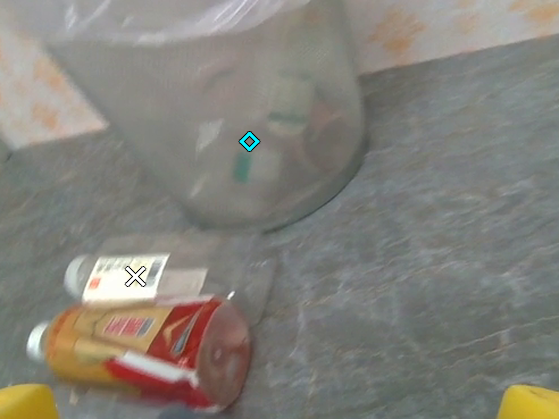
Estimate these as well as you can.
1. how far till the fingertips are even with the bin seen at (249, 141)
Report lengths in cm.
28cm.
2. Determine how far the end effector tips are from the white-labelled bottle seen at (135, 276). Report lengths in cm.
28cm.
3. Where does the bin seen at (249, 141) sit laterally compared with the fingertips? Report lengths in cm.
Left by 2cm.
